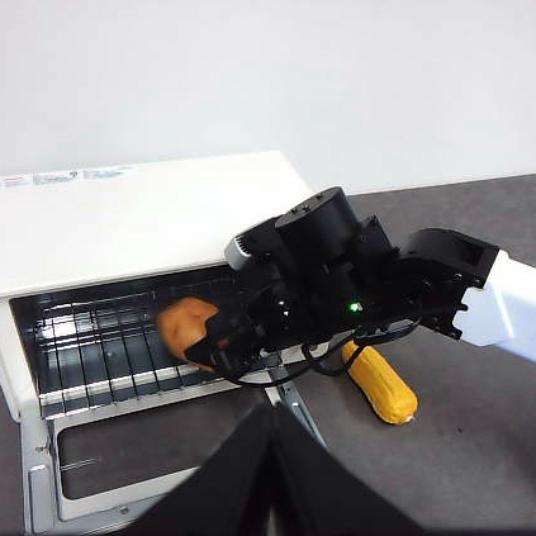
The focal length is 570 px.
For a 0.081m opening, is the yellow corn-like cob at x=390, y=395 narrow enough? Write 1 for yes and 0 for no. 1
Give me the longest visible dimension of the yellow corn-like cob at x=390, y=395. Around 0.095m
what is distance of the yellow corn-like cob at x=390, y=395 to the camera Around 0.652m
